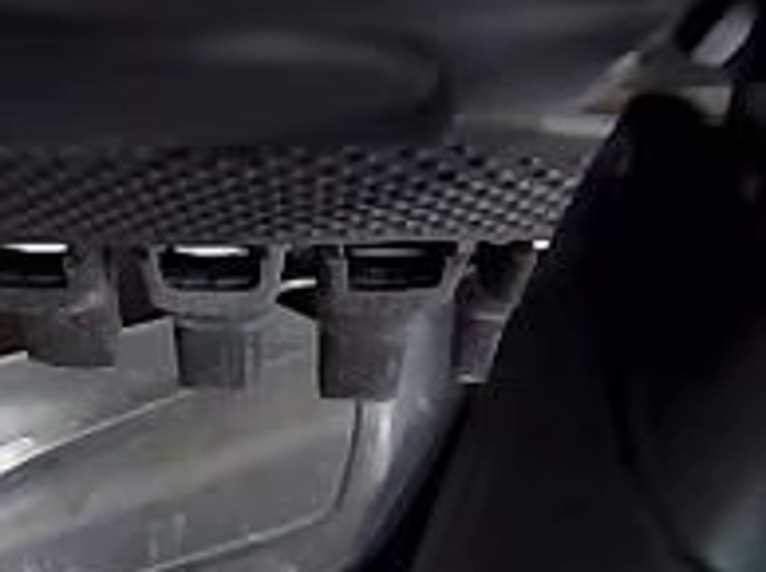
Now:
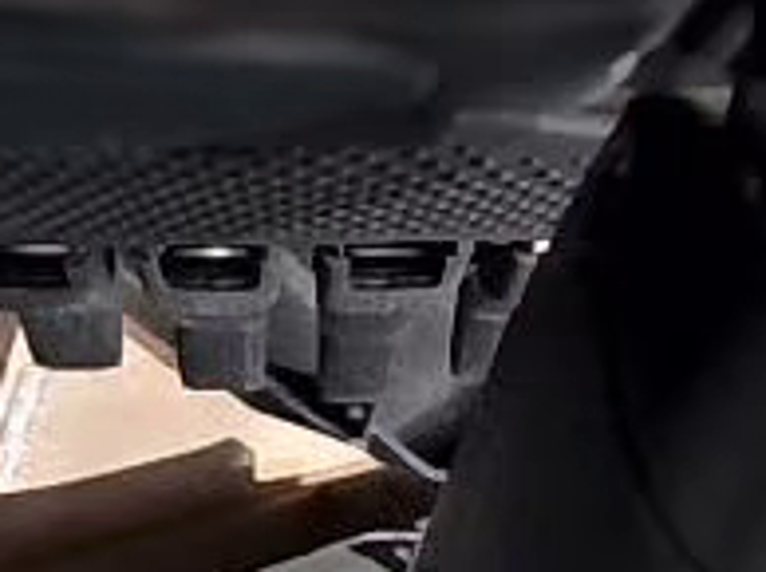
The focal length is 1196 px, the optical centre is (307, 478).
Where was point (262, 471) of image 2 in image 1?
hidden
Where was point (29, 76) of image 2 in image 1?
on the gripper
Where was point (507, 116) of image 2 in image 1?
on the gripper
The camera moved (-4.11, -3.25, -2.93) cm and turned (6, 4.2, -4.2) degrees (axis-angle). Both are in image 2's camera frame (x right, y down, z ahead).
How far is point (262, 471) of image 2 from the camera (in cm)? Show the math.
Same point in image 1: hidden, so can't triangulate
Estimated depth ~ 33.8 cm
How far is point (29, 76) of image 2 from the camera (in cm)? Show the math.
Same point in image 1: it moves with the camera, so can't triangulate
Estimated depth ~ 6.2 cm
